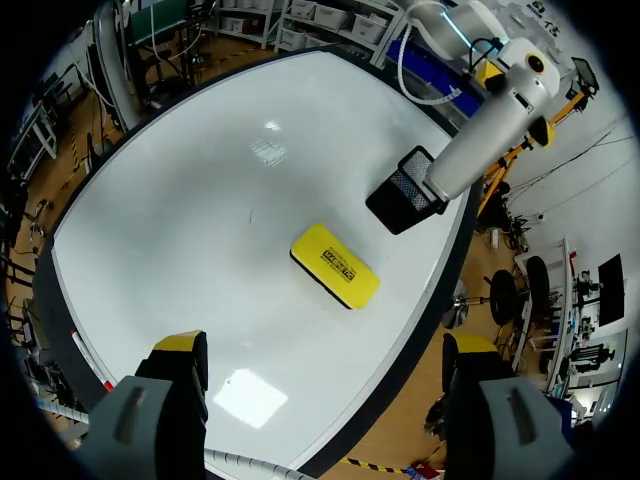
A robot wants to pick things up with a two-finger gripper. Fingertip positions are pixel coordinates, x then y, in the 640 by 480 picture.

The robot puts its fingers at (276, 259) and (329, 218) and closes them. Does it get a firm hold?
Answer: No

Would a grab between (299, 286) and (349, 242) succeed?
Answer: Yes

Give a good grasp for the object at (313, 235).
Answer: [[309, 292], [354, 250]]

